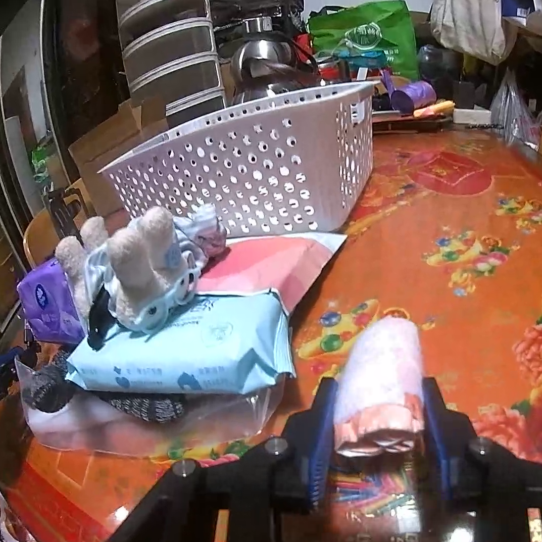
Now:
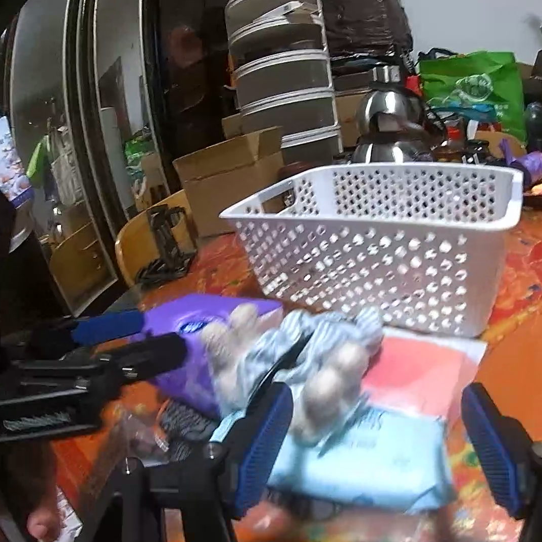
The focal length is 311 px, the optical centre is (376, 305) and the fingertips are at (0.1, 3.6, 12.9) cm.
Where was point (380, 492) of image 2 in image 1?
[200, 368]
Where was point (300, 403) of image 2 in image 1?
[115, 278]
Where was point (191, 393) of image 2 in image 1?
[64, 327]
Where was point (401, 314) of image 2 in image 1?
[255, 221]
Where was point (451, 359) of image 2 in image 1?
[297, 244]
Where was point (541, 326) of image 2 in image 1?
[412, 215]
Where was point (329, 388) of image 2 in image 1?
[126, 245]
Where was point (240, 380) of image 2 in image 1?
[86, 284]
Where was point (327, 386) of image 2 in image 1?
[124, 243]
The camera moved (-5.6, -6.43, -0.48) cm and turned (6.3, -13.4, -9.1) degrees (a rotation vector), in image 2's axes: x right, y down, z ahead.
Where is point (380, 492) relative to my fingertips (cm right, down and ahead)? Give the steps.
Same point in image 1: (200, 368)
Lens distortion: too large to triangulate
Estimated depth ≈ 13.7 cm
Right of the camera ≈ 0.2 cm
Down from the camera ≈ 9.4 cm
Offset = (right, down, depth) - fingertips = (0.2, 9.4, 13.7) - (0.1, 3.6, 12.9) = (0.1, 5.8, 0.8) cm
Would closing now pinch that exact spot? no
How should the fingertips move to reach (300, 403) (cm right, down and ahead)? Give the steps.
Same point in image 1: (115, 278)
Lens distortion: too large to triangulate
Estimated depth ≈ 14.4 cm
Right of the camera ≈ -3.7 cm
Down from the camera ≈ 4.8 cm
Offset = (right, down, depth) - fingertips = (-3.7, 4.8, 14.4) - (0.1, 3.6, 12.9) = (-3.8, 1.2, 1.5) cm
Would closing now pinch that exact spot? maybe
